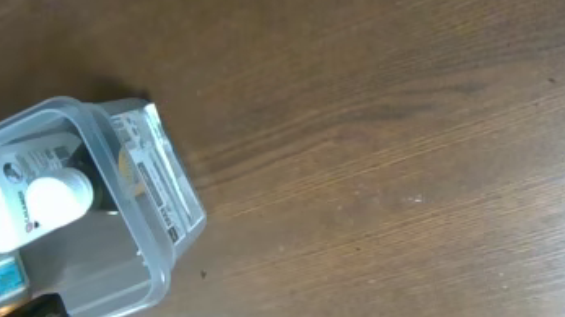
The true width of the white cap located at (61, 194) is 0.036 m.
